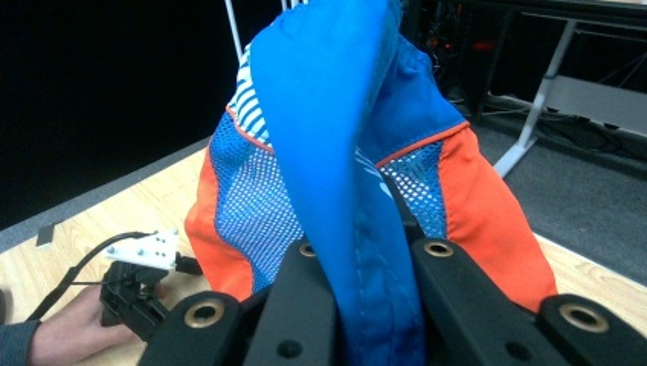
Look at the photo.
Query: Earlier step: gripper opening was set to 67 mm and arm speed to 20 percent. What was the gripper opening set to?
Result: 67 mm
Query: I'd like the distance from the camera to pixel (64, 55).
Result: About 45.0 in.
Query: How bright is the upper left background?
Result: Very dark, almost black.
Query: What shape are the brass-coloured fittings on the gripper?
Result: They are round rings with a hole in the middle.
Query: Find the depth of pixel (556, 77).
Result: The depth is 55.7 in.
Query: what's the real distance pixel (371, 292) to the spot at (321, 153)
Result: Close to 1.2 in.
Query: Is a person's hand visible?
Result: Yes, at the lower left.
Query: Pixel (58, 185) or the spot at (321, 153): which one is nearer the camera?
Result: The spot at (321, 153) is closer to the camera.
